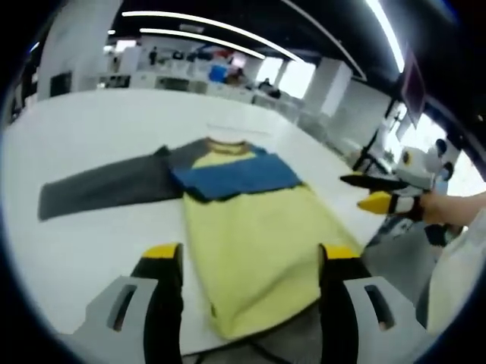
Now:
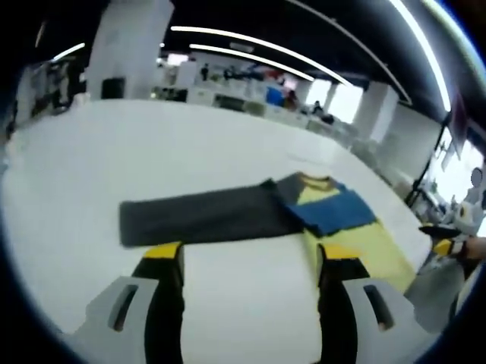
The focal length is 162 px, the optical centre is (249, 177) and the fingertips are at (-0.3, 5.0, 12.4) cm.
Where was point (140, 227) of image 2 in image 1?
[53, 202]
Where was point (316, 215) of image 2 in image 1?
[206, 179]
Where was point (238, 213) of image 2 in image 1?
[125, 181]
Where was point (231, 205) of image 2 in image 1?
[121, 174]
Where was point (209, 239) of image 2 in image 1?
[101, 206]
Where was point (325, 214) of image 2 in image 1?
[222, 177]
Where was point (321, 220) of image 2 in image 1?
[214, 183]
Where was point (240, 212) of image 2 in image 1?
[127, 180]
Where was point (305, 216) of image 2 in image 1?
[188, 180]
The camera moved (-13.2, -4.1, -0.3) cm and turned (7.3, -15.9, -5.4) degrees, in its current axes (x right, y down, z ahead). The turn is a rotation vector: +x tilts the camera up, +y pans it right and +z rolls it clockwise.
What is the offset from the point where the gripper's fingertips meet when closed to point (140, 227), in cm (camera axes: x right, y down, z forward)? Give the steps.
Same point in image 1: (53, 202)
Lens distortion: too large to triangulate
Depth by eye ≈ 18.9 cm
Right of the camera ≈ -16.1 cm
Down from the camera ≈ 7.4 cm
From the fingertips = (right, down, depth) - fingertips = (-16.1, 7.4, 18.9) - (-0.3, 5.0, 12.4) = (-15.8, 2.4, 6.5) cm
Between the fingers? no
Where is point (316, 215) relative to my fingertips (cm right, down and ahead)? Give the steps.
Same point in image 1: (206, 179)
Lens distortion: too large to triangulate
Depth by eye ≈ 30.7 cm
Right of the camera ≈ 13.7 cm
Down from the camera ≈ 7.9 cm
From the fingertips = (right, down, depth) - fingertips = (13.7, 7.9, 30.7) - (-0.3, 5.0, 12.4) = (14.0, 2.9, 18.3) cm
Between the fingers? no
